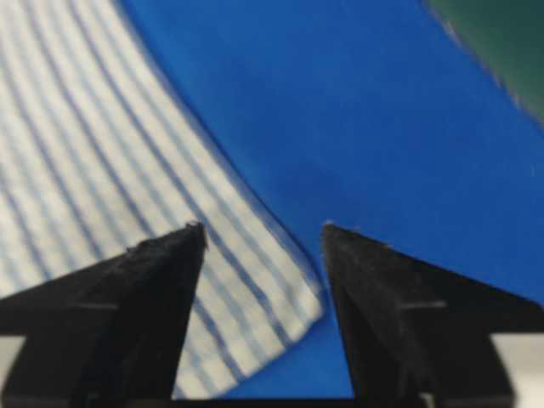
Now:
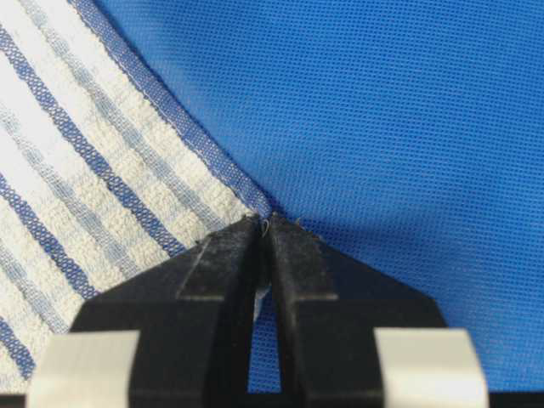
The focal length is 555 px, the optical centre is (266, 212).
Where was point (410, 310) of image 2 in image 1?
on the gripper
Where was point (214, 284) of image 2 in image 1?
on the gripper
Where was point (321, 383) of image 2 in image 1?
on the gripper
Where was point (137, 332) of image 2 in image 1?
on the gripper
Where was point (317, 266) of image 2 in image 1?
on the gripper
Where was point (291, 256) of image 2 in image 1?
on the gripper
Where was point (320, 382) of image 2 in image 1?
on the gripper
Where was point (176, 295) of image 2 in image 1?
on the gripper
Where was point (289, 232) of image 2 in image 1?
on the gripper
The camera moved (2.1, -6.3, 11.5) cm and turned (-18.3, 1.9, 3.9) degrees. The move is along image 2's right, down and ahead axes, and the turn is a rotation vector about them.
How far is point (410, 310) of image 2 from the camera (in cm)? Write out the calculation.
Same point in image 1: it moves with the camera, so can't triangulate
Depth ~ 8.6 cm
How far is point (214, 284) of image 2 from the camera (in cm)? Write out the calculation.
Same point in image 1: it moves with the camera, so can't triangulate
Depth ~ 9.8 cm
